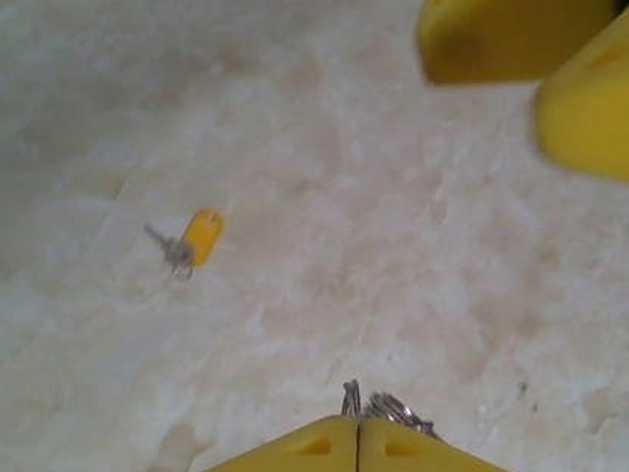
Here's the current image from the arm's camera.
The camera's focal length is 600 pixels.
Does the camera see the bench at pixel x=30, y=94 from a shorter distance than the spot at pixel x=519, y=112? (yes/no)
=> Yes.
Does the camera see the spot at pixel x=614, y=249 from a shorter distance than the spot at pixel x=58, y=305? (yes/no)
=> No.
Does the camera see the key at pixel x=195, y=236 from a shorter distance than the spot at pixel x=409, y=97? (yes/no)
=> Yes.
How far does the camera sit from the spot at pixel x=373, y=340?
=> Around 429 mm.
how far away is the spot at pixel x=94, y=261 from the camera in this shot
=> Around 413 mm.
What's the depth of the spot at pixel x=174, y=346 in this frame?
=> Around 398 mm.
